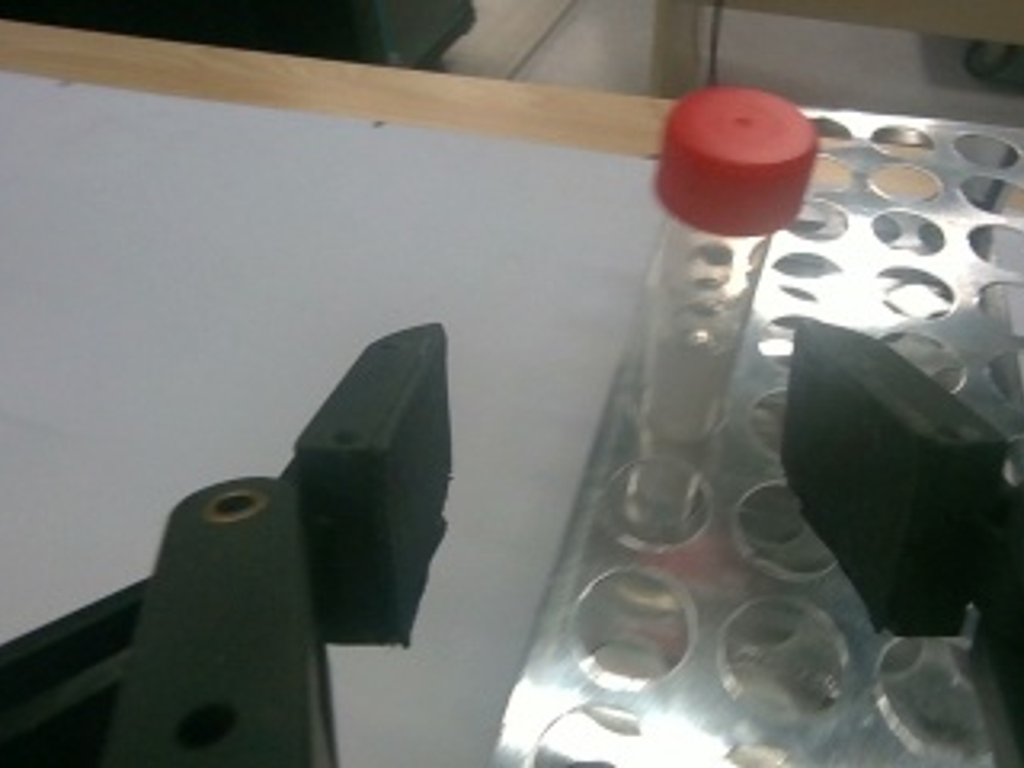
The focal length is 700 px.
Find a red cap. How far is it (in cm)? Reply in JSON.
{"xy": [740, 142], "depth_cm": 9.0}
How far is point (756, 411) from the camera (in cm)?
14.2
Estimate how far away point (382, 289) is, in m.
0.277
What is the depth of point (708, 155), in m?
0.090
